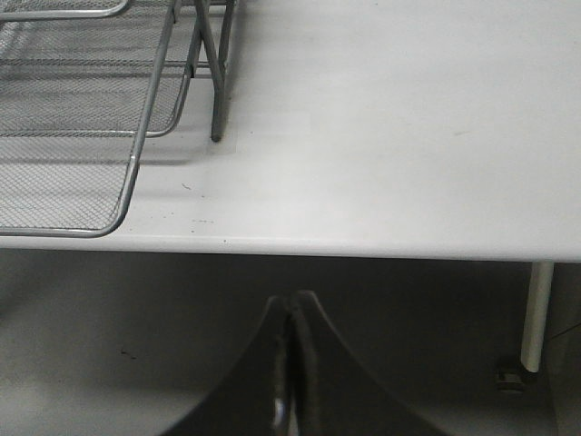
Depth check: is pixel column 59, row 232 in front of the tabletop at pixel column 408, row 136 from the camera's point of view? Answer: yes
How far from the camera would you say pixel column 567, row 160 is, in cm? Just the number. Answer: 41.8
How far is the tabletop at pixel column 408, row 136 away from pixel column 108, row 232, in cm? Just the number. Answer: 29.0
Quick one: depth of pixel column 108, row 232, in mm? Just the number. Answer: 316
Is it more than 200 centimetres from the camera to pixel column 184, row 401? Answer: no
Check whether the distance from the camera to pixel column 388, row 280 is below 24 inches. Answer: no
